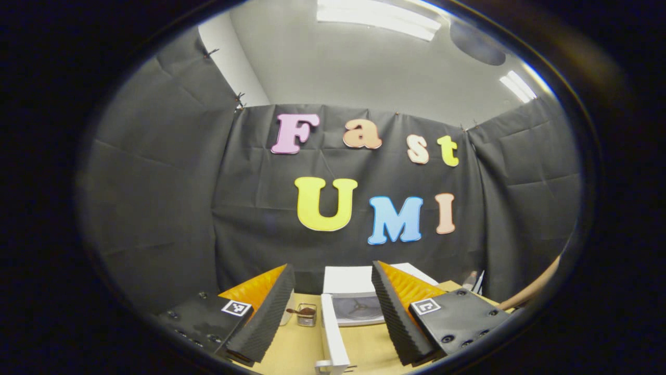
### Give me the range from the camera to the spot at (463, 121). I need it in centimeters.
206.0

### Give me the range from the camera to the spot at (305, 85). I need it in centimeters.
208.3

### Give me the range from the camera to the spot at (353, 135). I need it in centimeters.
105.1

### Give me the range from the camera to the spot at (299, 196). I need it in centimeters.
90.1

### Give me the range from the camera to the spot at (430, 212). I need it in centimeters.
95.5

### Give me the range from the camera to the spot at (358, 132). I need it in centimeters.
106.0

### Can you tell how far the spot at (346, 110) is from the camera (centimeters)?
111.9

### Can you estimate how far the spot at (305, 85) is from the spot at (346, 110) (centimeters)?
161.3

